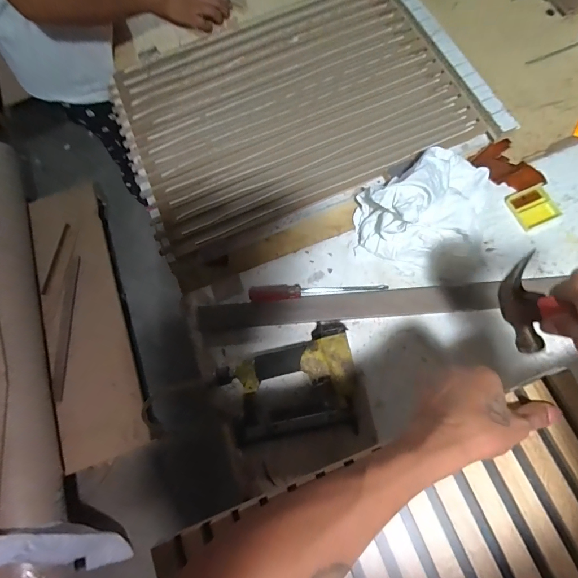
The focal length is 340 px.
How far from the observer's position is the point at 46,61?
0.682 meters

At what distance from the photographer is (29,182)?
1520 mm

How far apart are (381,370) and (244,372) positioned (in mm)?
208

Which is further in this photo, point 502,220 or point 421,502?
point 502,220

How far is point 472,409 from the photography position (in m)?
0.292

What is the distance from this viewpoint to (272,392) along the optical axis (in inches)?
20.48

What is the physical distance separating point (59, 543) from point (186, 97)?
1335 millimetres

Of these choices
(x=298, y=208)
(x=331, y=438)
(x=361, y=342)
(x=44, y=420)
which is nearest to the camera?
(x=331, y=438)

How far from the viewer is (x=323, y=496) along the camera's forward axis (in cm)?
26.8

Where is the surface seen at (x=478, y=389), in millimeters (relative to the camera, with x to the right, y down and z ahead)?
(169, 89, 303)

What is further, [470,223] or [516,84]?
[516,84]

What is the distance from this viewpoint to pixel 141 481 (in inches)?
51.91

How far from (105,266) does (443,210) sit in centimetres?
141.0

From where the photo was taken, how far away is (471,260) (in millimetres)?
531

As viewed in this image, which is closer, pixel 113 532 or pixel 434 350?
pixel 434 350

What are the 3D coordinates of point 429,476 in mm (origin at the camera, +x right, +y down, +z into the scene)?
(110, 147, 269)

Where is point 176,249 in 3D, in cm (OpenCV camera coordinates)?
(-19.0, -6.7, 57.7)

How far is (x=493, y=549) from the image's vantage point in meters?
0.306

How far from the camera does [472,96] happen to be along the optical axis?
0.609m

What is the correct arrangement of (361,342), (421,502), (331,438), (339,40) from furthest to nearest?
(339,40) → (361,342) → (331,438) → (421,502)

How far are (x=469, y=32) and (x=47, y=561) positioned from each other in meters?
1.774

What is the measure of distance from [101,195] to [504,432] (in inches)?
63.17

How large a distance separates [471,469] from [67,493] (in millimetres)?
1328
